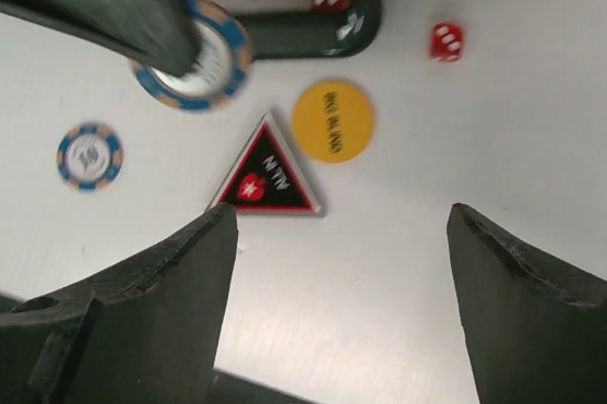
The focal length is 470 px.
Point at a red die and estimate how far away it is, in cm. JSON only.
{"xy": [448, 38], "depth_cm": 25.8}
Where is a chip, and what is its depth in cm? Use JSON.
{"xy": [198, 92], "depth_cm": 16.4}
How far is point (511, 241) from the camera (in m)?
0.109
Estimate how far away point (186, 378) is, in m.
0.101
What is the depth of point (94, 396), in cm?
6.4
